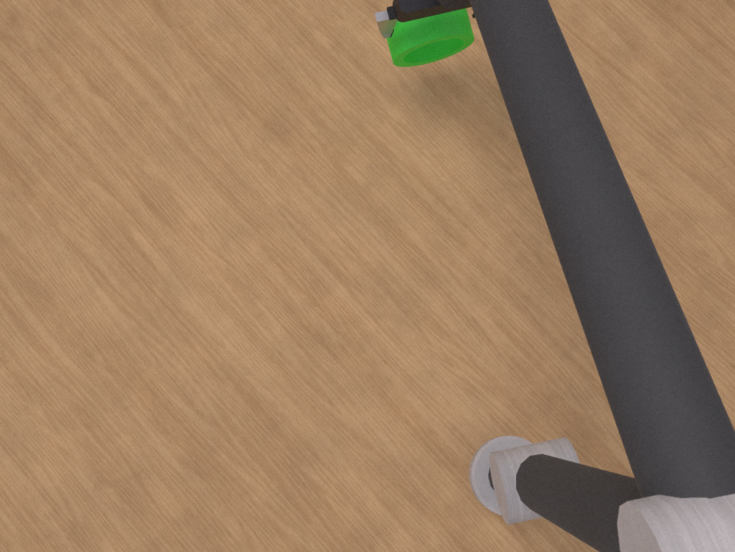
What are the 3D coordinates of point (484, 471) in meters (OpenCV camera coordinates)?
(0.148, 0.246, 0.990)

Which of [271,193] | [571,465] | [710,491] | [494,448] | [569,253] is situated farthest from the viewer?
[271,193]

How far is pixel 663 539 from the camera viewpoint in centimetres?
37.4

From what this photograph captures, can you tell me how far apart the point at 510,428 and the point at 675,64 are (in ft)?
1.923

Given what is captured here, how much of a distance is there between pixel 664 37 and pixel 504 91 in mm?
694

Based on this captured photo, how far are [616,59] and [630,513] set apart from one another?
2.937 feet

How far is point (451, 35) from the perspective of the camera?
906 millimetres

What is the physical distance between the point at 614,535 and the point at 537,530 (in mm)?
550

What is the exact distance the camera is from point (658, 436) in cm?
41.5

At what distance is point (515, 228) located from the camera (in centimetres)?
109.5

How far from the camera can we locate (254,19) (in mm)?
1168

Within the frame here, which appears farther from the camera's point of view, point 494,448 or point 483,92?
point 483,92

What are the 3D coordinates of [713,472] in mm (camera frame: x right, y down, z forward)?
(176, 100, 397)

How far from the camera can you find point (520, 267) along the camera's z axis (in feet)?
3.553

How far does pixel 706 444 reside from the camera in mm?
405

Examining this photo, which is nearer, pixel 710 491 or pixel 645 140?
pixel 710 491

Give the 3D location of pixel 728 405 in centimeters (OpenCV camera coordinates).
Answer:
(47.9, 17.1, 104.1)

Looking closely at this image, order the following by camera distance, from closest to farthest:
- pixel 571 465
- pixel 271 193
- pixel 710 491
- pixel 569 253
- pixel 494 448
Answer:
pixel 710 491, pixel 569 253, pixel 571 465, pixel 494 448, pixel 271 193

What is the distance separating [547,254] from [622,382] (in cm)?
66.0

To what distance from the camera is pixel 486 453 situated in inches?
39.15

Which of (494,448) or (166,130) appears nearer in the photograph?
(494,448)

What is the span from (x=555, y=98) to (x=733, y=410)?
67.7 cm

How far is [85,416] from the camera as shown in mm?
1042
